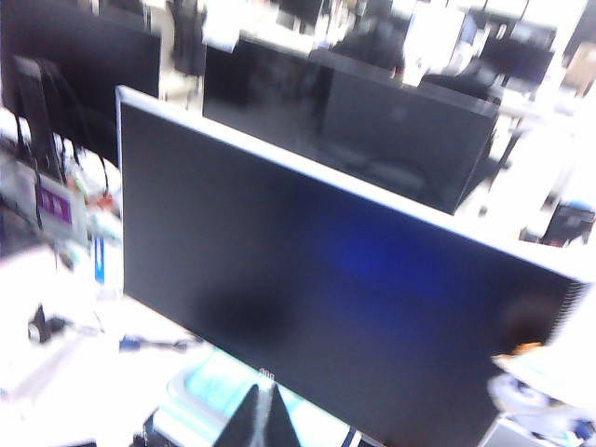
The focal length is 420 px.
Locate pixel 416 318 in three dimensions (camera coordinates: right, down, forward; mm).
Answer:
(117, 99, 438)

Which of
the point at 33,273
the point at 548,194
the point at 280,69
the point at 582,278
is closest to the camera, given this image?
the point at 582,278

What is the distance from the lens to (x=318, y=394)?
0.557 metres

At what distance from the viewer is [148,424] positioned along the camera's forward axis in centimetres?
64.0

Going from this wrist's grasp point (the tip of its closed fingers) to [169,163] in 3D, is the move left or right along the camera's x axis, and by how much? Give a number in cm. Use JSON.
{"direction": "left", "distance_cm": 15.3}

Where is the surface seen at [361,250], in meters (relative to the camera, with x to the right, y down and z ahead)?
(0.060, 0.029, 0.435)

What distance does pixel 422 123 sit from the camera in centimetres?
73.6

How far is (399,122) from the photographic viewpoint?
0.748 metres

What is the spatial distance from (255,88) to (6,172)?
629 mm

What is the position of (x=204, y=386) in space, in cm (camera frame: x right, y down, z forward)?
(-15.3, 25.3, 65.6)

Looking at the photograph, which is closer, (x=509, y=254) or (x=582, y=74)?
(x=509, y=254)

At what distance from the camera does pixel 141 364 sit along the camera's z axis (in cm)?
78.4

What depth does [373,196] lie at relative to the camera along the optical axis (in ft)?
1.340

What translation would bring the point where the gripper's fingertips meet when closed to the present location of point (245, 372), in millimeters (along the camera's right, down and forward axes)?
(-85, 208, 595)

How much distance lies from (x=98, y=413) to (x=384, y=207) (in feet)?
1.954

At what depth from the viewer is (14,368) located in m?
0.691

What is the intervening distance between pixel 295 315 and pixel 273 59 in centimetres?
49.4

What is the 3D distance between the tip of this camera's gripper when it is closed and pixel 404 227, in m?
0.327

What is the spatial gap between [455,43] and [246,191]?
283.2cm

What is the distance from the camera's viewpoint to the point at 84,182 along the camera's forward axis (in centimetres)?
100.0

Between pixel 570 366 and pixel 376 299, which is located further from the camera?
pixel 376 299

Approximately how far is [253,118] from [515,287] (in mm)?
604

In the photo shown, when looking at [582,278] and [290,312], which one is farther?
[290,312]

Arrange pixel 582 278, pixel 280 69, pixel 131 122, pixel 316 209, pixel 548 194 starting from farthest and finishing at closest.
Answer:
pixel 548 194 > pixel 280 69 > pixel 131 122 > pixel 316 209 > pixel 582 278

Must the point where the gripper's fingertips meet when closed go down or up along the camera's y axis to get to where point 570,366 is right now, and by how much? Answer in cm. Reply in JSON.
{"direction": "down", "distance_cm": 8.7}

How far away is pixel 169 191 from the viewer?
20.95 inches

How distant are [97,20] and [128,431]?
2.468 feet
